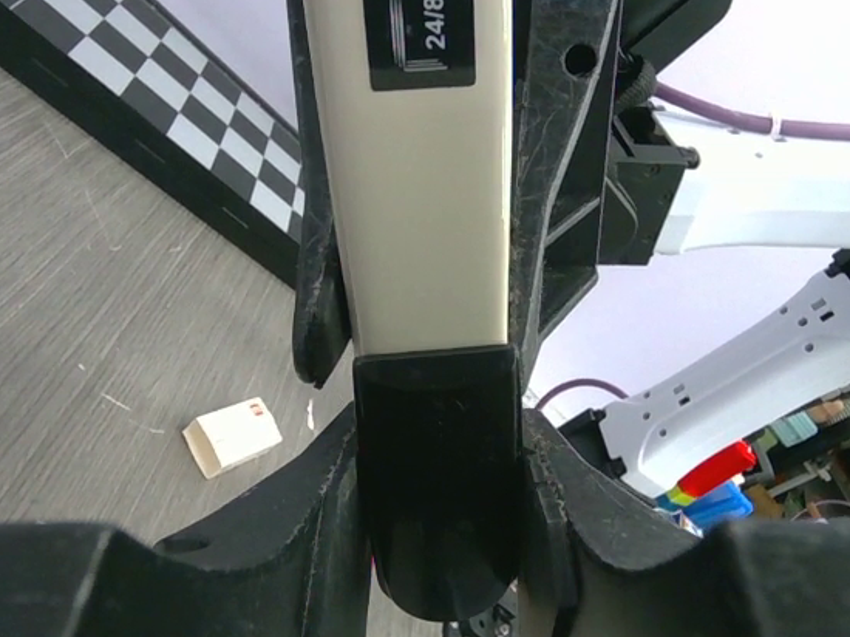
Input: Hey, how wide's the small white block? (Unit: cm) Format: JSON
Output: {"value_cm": 3.2}
